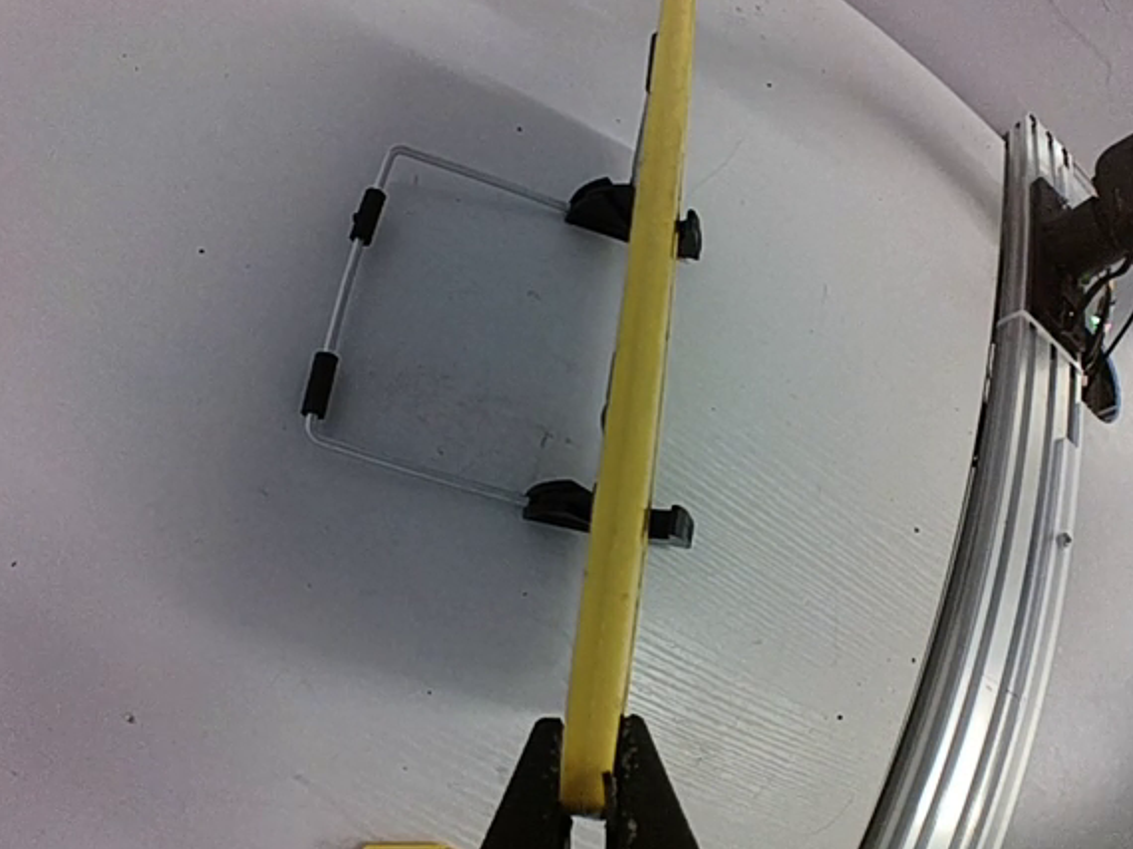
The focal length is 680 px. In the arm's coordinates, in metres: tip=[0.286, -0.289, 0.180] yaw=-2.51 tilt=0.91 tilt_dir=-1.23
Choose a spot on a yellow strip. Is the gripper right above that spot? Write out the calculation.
Yellow strip: pixel (623, 496)
Where the gripper would land: (443, 693)
Offset right in the image ≈ -0.008 m, ignoring height (the point only appears right of the landing spot because of the viewpoint)
Offset up in the image ≈ 0.031 m
Image right, in the arm's axes = (cos(yaw), sin(yaw)) = (cos(-2.51), sin(-2.51)) = (-0.807, -0.590)
Image up, in the arm's axes = (-sin(yaw), cos(yaw)) = (0.590, -0.807)
Move = offset right * image right + offset up * image up = -0.008 * (-0.807, -0.590) + 0.031 * (0.590, -0.807) = (0.025, -0.020) m
New position = tip + move = (0.286, -0.289) + (0.025, -0.020) = (0.311, -0.309) m
Length of the move = sqrt(0.025^2 + (-0.020)^2) = 0.032 m
Lined up (within 0.02 m)? 0.032 >= 0.02, so no
